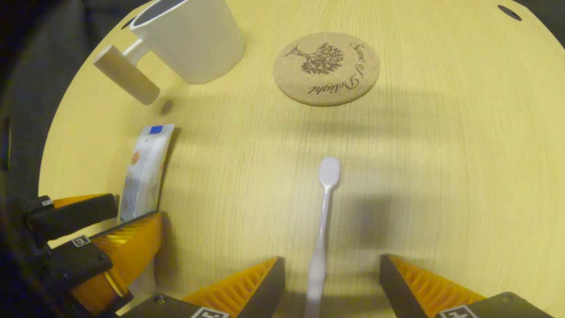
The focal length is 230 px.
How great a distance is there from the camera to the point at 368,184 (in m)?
0.15

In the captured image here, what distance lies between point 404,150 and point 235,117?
5.87 inches

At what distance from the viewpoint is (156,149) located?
191 mm

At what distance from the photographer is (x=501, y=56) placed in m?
0.15

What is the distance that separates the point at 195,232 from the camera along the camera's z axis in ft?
0.59

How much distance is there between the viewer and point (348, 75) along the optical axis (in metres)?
0.18

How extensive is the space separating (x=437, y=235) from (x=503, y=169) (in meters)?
0.09

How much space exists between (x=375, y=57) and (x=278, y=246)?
0.21 meters

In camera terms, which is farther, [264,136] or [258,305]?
[264,136]

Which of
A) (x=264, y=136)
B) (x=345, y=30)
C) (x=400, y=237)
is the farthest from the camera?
(x=345, y=30)

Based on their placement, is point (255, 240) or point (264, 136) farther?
point (264, 136)

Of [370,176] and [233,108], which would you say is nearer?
[370,176]

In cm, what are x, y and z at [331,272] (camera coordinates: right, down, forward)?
(3.1, 9.5, 14.3)

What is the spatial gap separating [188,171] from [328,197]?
130 millimetres

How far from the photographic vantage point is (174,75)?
0.820ft

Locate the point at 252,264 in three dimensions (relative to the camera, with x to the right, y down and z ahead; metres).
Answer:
(-0.027, 0.092, 0.159)

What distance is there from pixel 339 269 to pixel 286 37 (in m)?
0.26

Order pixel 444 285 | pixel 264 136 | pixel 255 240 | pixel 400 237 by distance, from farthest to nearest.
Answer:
1. pixel 264 136
2. pixel 255 240
3. pixel 400 237
4. pixel 444 285

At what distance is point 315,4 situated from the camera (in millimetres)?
240

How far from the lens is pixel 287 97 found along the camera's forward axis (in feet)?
0.64

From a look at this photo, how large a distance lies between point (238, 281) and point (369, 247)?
0.309ft

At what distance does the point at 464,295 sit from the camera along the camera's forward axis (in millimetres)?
63

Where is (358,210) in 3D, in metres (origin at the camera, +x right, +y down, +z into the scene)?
(0.054, 0.042, 0.152)
